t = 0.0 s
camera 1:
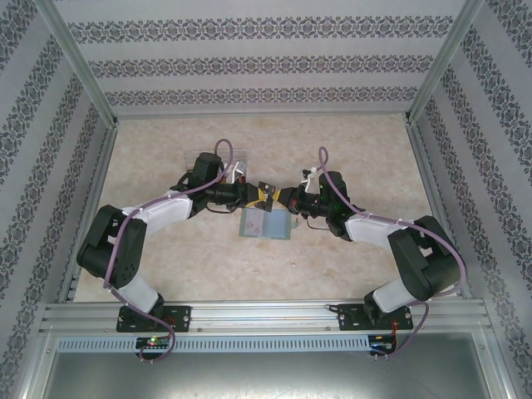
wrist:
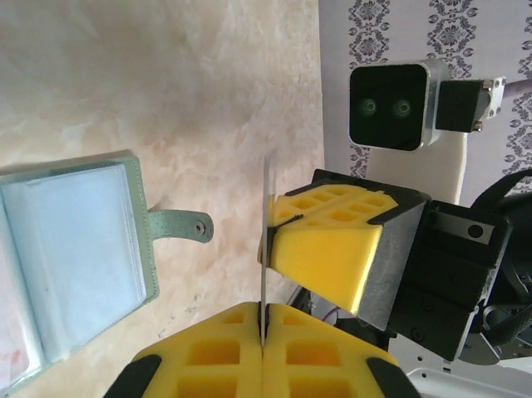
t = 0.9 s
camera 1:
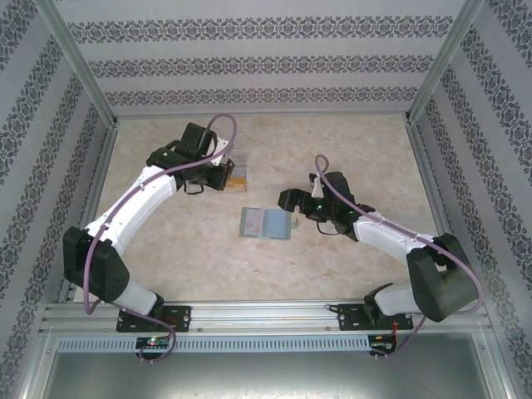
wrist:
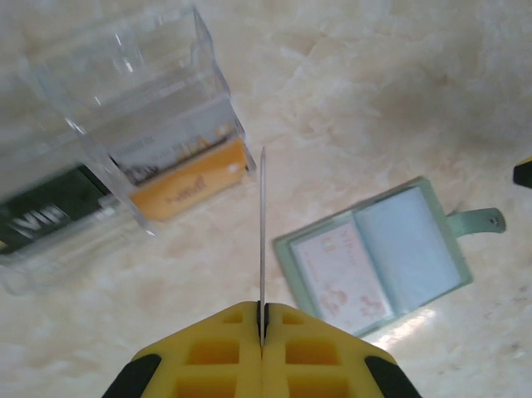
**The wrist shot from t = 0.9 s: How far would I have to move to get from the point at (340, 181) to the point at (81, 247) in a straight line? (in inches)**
9.0 inches

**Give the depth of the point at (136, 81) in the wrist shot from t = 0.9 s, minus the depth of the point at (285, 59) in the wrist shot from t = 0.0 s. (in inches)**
-5.9 inches

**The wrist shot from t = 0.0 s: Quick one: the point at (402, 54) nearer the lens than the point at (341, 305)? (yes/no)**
no

